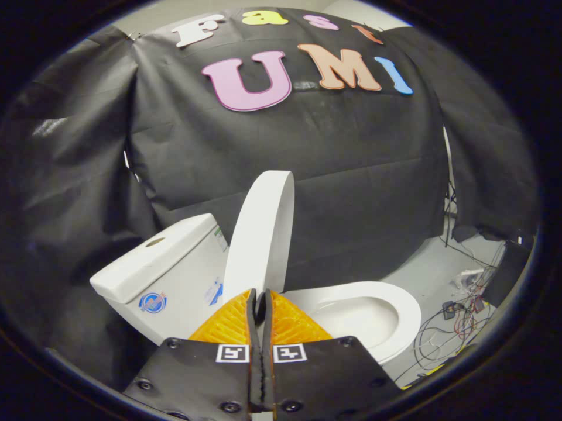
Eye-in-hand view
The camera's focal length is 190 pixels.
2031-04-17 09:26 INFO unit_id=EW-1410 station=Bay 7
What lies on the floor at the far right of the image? A tangle of cables.
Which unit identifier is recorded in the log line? The recorded unit identifier is EW-1410.
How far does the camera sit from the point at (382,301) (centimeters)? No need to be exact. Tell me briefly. Roughly 35 centimeters.
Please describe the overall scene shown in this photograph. A gripper with orange fingers and black-and-white square markers faces a white toilet whose lid is raised. Black fabric hangs behind it, decorated with large colourful letters. A grey floor is visible on the right-hand side.
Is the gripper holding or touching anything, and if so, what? The gripper's fingers appear closed together, with no object visibly held between them.
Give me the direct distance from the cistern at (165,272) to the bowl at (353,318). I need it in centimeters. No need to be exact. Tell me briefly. They're about 44 centimeters apart.
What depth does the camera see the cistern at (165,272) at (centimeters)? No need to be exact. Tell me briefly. It's roughly 24 centimeters from the lens.
